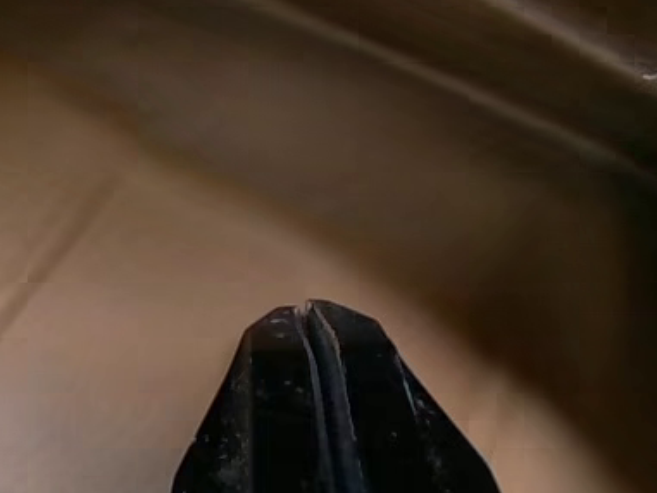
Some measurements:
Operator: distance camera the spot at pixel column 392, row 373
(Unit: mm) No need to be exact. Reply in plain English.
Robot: The depth of the spot at pixel column 392, row 373 is 79 mm.
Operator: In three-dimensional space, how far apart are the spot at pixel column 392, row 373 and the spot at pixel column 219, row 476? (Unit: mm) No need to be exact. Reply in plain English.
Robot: Measured point to point, the spot at pixel column 392, row 373 and the spot at pixel column 219, row 476 are 25 mm apart.
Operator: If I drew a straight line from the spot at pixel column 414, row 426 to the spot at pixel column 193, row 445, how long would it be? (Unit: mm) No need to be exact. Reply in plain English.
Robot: The segment joining the spot at pixel column 414, row 426 and the spot at pixel column 193, row 445 has a length of 23 mm.
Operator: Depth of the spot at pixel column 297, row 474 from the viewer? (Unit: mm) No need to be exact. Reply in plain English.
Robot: The spot at pixel column 297, row 474 has a depth from the camera of 63 mm.
